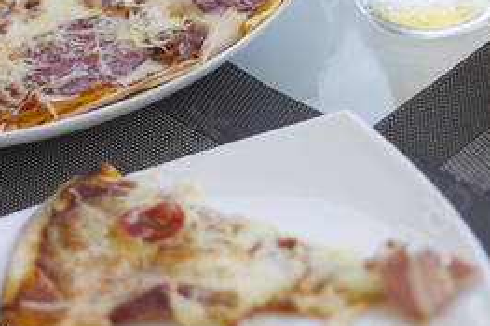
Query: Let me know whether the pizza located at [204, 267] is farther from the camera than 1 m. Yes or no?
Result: no
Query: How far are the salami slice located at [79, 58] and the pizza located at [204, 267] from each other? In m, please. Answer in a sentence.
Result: Measured point to point, the salami slice located at [79, 58] and the pizza located at [204, 267] are 0.165 m apart.
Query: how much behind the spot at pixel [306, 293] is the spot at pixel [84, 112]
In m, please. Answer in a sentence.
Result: From the camera, the spot at pixel [84, 112] is more distant than the spot at pixel [306, 293] by 0.111 m.
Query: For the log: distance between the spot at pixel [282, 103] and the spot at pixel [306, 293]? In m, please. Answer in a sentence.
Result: The spot at pixel [282, 103] and the spot at pixel [306, 293] sit about 0.145 m from each other.
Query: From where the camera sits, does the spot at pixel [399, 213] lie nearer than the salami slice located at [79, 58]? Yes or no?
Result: yes
